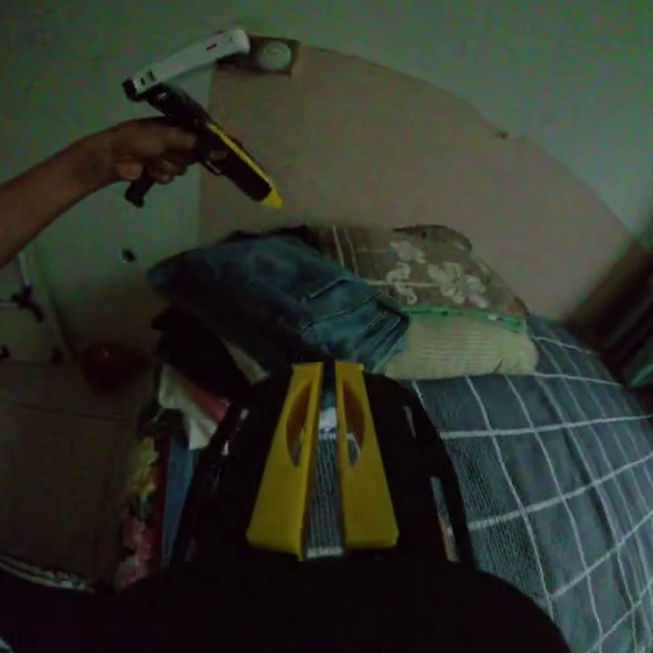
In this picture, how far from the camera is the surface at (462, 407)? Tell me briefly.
0.73 metres from the camera.
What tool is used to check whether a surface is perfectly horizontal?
A spirit level is used to check whether a surface is horizontal.
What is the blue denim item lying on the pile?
A pair of folded jeans
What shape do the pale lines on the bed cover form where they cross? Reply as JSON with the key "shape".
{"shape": "rectangle"}
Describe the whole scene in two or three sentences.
A dimly lit bedroom shows a bed with a checked cover, with pillows and folded clothing piled on it. A person's arm reaches in from the left, holding a black and yellow handheld device with a white part on top. The yellow jaws of a gripper are visible in the foreground.
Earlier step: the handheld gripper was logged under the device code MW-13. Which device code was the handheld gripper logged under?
The handheld gripper was logged under device code MW-13.
